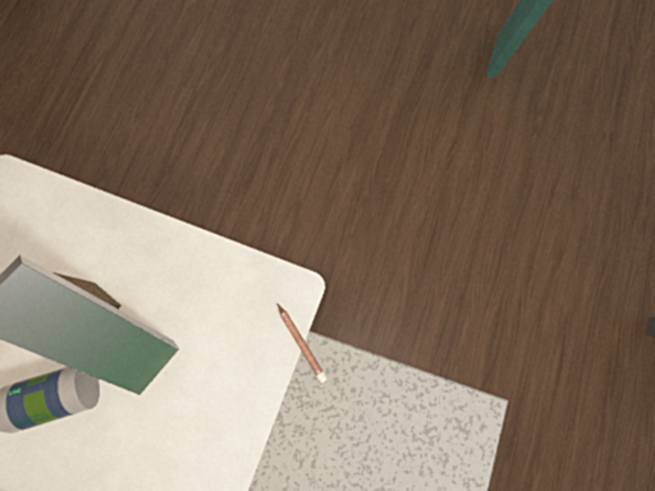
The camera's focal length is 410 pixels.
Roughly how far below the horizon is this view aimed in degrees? 78 deg.
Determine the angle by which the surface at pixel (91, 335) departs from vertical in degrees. 41 deg.
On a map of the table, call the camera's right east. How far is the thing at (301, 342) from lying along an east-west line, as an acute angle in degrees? 58 deg.
